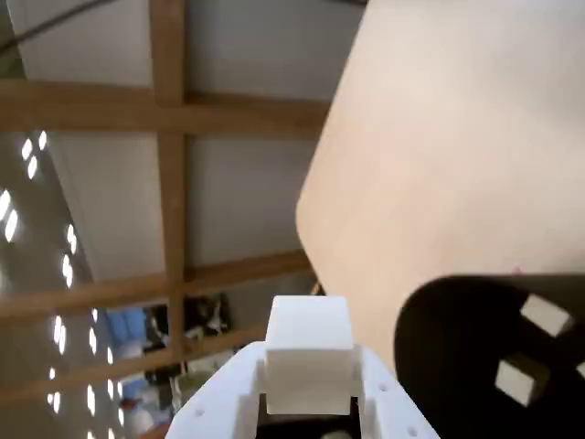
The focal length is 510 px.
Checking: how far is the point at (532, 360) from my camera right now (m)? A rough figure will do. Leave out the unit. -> 0.29
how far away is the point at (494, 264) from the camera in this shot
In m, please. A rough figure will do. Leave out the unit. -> 0.33
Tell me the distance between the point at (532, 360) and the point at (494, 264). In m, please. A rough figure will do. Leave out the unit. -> 0.08
